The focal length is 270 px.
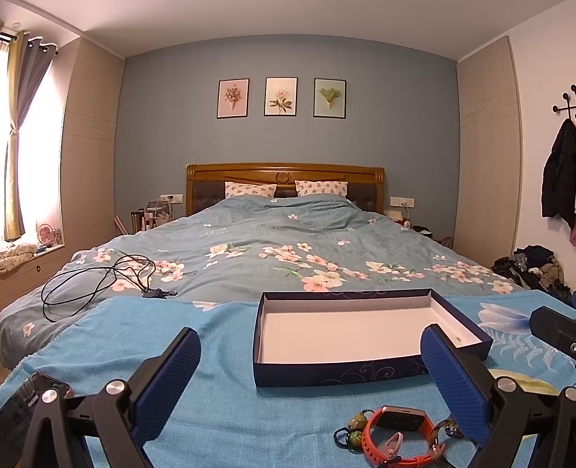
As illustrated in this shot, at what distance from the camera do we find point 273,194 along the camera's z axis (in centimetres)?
228.1

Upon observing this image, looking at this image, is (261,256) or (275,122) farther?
(275,122)

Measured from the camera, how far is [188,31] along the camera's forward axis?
6.450 ft

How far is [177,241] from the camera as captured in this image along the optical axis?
3.867 feet

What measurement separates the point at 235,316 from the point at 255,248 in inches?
21.37

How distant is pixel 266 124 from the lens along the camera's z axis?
235.2 centimetres

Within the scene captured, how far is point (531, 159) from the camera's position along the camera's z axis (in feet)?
4.39

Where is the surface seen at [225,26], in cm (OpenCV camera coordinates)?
(-62.0, -193.5, 196.8)

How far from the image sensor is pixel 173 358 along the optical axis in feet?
0.28

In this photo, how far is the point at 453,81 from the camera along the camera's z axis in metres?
2.17

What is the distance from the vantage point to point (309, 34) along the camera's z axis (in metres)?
2.16

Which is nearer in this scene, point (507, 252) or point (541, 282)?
point (541, 282)

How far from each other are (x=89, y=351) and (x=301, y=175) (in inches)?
86.93

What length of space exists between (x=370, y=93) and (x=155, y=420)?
2.72 metres

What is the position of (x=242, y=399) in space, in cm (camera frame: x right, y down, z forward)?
(-4.8, 16.0, 23.1)

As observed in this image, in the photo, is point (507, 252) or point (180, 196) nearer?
point (507, 252)

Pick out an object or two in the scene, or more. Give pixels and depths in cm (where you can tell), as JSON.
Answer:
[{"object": "dark blue box", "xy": [338, 372], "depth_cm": 25.0}, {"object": "mottled bangle", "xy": [450, 458]}, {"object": "green bead charm", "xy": [354, 436], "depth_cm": 17.5}, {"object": "phone", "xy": [18, 423]}]

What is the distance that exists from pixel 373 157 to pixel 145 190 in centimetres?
223.0
